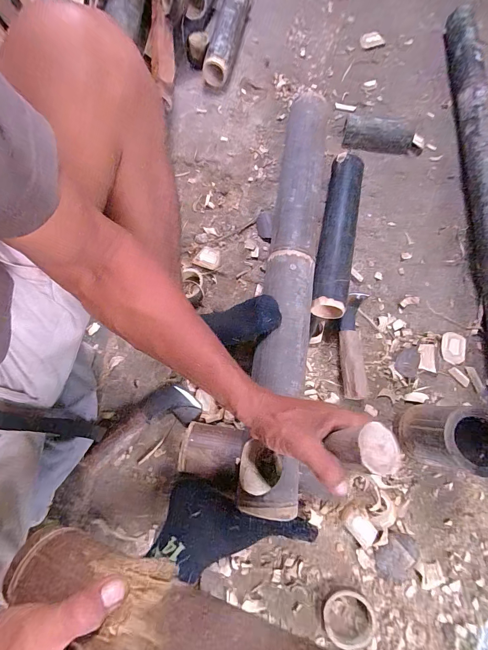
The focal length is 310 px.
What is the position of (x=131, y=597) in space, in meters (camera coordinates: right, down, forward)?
(-0.082, 0.199, 0.228)

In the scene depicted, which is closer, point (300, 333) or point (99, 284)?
point (99, 284)

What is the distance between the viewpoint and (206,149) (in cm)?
76.0

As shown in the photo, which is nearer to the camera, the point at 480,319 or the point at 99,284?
the point at 99,284

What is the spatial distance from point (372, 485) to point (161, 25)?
1143 mm

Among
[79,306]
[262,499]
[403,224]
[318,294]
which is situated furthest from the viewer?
[403,224]

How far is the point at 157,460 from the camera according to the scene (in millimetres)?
553

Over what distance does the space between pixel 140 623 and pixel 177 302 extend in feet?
0.826

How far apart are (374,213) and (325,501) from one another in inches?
23.52

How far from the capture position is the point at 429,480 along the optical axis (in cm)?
54.8

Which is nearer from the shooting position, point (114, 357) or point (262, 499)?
point (262, 499)

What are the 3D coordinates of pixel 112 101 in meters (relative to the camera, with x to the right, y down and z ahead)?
(-0.125, -0.213, 0.299)

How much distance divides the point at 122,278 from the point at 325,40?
3.407 ft

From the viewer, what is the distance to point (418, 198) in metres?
0.728

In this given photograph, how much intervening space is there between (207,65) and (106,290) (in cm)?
83.3

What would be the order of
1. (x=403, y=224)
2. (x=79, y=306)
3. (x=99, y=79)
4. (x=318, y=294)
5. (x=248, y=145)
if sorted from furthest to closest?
1. (x=248, y=145)
2. (x=403, y=224)
3. (x=318, y=294)
4. (x=79, y=306)
5. (x=99, y=79)

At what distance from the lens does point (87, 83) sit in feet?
0.952

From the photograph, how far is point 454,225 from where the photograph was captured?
68.6cm

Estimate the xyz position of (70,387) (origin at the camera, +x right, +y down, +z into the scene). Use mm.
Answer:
(-262, 94, 474)

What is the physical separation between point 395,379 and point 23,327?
59.3 centimetres

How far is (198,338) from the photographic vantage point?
1.067 ft

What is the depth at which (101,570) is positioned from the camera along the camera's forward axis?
25.8cm

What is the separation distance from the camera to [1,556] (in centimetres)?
32.3
